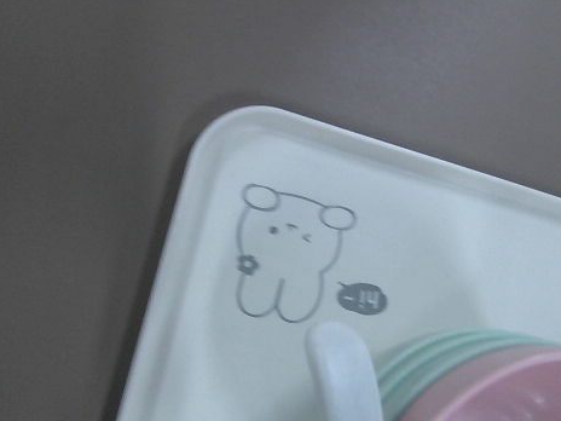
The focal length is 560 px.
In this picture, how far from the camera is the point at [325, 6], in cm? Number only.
29.2

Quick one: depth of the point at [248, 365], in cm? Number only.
26.7

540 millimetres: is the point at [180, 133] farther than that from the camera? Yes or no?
No.

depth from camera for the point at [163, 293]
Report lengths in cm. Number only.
25.4

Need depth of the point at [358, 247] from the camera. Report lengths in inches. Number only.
11.3

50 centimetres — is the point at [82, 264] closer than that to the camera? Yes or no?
Yes.

